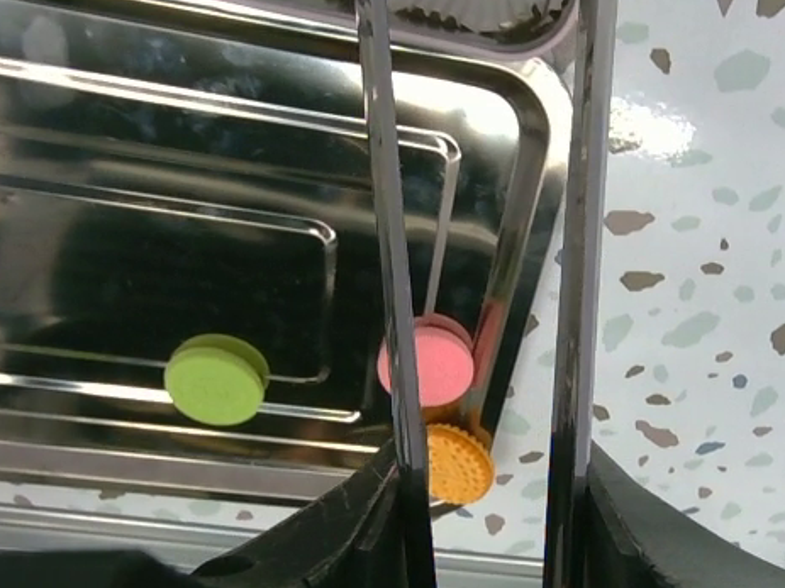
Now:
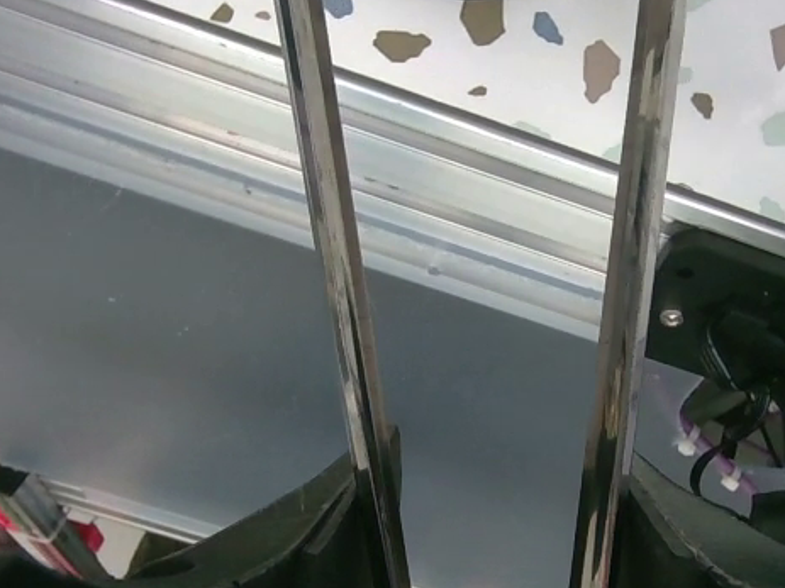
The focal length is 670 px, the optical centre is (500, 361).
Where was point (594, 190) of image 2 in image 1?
[500, 567]
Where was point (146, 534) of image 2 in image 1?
out of view
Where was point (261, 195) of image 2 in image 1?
out of view
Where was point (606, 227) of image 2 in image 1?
[511, 582]
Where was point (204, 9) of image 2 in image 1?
[266, 526]
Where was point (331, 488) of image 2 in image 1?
on the gripper
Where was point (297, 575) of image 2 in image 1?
on the gripper
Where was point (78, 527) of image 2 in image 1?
out of view
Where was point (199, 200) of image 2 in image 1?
out of view
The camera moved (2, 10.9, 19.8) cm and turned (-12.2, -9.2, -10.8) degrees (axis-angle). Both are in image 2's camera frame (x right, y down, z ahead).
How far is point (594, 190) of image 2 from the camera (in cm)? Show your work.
Same point in image 1: (500, 567)
Lens distortion: small
With the camera's turn undone = (500, 567) rotated by (12.2, 9.2, 10.8) degrees = (582, 426)
Parallax in y = 426 − 190 = 236 px
Pixels from centre = 426 − 361 = 65 px
Depth = (focal length × move down − pixels from centre × move ahead) / parallax = (670 × 10.9 − 65 × 19.8) / 236 = (7303 − 1287) / 236 = 6016 / 236 = 25.5 cm
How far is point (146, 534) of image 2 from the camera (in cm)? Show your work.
Same point in image 1: out of view, so can't triangulate
Estimated depth ≈ 74.5 cm
